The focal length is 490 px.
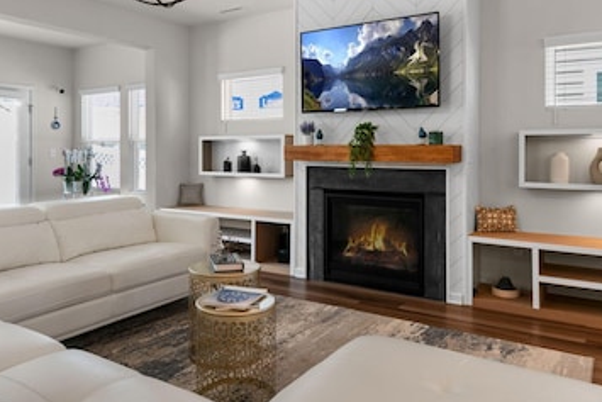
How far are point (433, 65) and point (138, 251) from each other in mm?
2761

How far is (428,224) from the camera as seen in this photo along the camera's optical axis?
4239mm

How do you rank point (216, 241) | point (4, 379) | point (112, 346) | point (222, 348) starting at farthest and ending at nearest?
point (216, 241) → point (112, 346) → point (222, 348) → point (4, 379)

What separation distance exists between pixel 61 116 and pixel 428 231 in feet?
18.8

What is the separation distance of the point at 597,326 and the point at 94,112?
21.8ft

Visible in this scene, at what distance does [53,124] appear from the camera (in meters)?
7.11

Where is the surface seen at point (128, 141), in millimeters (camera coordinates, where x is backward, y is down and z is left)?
(-6726, -837, 2411)

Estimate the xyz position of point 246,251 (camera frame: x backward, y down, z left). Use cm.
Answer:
(-561, 55, 62)

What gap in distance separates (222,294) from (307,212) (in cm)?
229

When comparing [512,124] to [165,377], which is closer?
[165,377]

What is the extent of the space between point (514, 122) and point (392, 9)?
1437 millimetres

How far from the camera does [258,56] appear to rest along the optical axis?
18.2 feet

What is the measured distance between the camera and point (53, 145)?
7.16 metres

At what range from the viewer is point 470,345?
3.30 metres

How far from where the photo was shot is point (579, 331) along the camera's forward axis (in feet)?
11.8

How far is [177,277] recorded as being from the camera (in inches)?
147

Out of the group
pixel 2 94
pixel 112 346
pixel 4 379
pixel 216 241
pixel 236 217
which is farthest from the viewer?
pixel 2 94

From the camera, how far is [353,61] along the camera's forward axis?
4378mm

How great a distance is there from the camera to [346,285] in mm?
4629

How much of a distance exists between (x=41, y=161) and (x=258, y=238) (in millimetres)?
3847

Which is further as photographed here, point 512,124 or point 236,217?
point 236,217

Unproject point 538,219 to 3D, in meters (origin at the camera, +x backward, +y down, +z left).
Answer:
(-4.23, 0.13, -1.96)

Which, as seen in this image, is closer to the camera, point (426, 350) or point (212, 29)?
point (426, 350)
